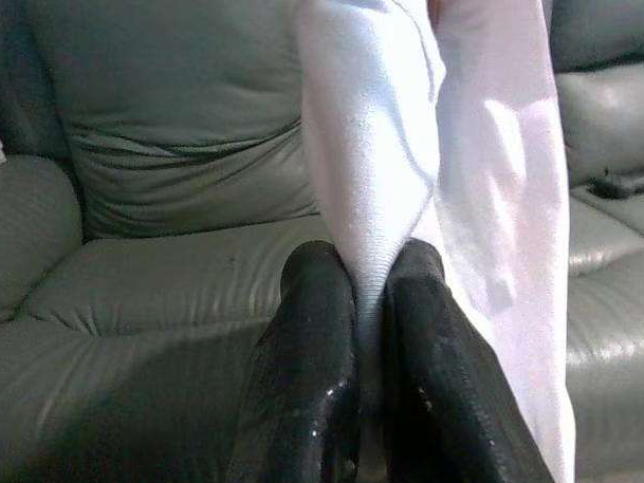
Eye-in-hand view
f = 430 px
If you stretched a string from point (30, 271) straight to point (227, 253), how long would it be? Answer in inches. 12.2 in
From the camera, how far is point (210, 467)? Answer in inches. 18.7 in
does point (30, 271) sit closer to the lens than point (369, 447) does no
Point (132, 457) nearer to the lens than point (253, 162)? yes
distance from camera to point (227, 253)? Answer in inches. 30.2 in
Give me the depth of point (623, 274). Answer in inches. 26.0 in
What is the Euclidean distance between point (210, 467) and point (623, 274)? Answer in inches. 25.8 in
